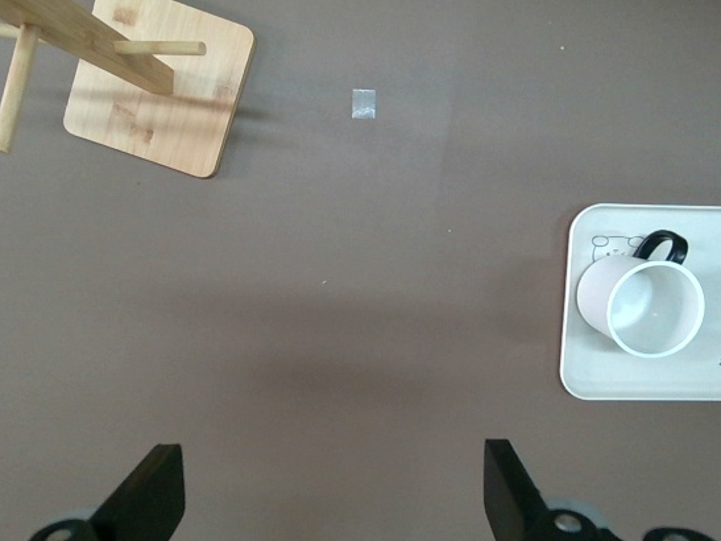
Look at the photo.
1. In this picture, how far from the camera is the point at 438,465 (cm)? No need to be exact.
About 58 centimeters.
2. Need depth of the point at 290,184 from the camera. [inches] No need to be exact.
It's about 21 inches away.
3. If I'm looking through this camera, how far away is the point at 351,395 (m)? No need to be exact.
I'd estimate 0.57 meters.
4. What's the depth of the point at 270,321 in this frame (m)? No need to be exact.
Approximately 0.56 meters.
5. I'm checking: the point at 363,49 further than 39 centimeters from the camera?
yes
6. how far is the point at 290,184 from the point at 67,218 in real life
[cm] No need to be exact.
I get 24 centimeters.
